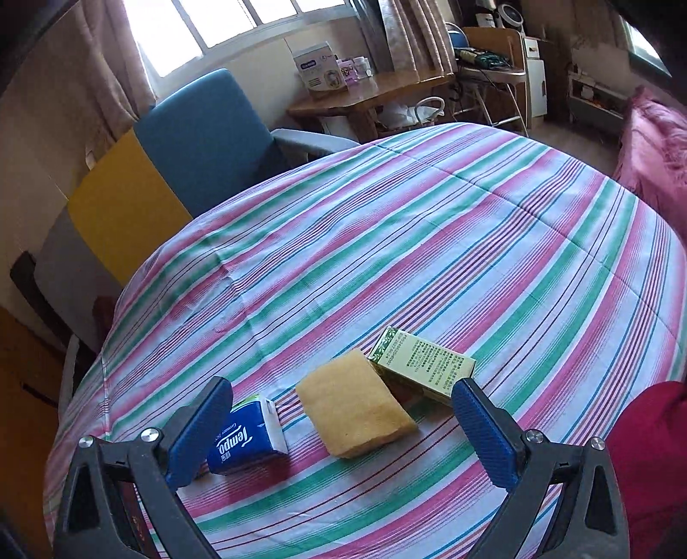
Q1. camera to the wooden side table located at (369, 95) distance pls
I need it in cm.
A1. It's about 63.6 cm away.

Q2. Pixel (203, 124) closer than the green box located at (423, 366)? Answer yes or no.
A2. No.

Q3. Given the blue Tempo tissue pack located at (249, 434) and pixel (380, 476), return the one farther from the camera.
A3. I'd go with the blue Tempo tissue pack located at (249, 434).

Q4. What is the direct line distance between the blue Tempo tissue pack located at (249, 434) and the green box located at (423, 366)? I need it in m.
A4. Approximately 0.141 m.

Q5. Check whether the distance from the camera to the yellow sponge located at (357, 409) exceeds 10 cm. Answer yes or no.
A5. Yes.

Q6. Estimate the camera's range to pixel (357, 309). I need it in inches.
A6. Depth: 9.7 in.

